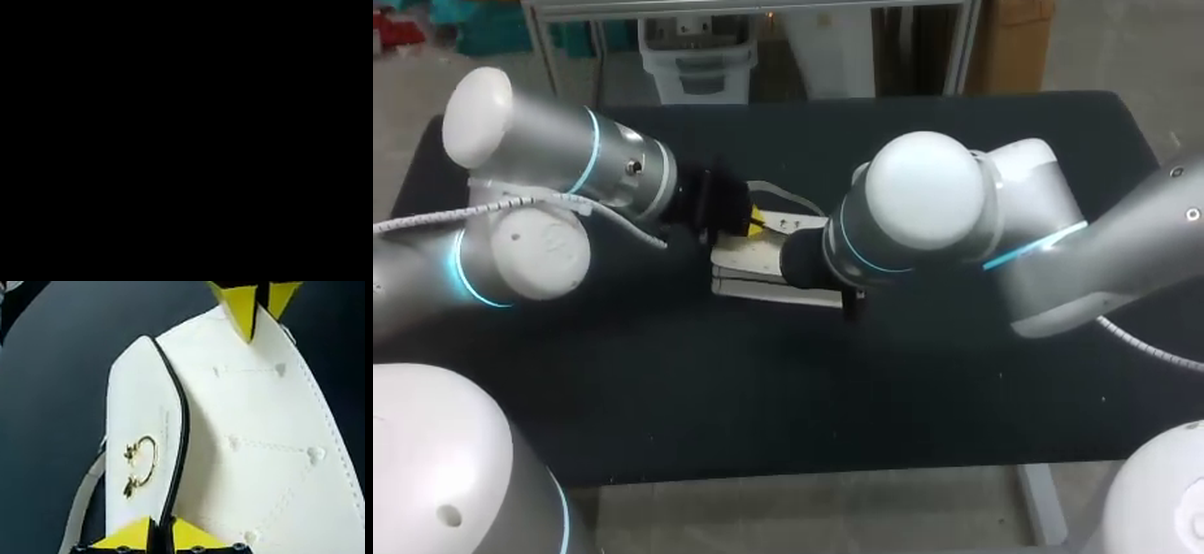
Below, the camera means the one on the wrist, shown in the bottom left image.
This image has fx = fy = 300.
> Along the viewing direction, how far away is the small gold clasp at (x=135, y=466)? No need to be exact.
Approx. 17 cm.
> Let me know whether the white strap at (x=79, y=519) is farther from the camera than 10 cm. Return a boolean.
True
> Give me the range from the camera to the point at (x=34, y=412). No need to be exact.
Approx. 38 cm.
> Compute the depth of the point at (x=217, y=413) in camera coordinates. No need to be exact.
Approx. 16 cm.
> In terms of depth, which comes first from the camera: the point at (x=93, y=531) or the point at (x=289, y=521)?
The point at (x=289, y=521).
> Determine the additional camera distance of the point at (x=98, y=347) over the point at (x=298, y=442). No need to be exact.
Approx. 22 cm.
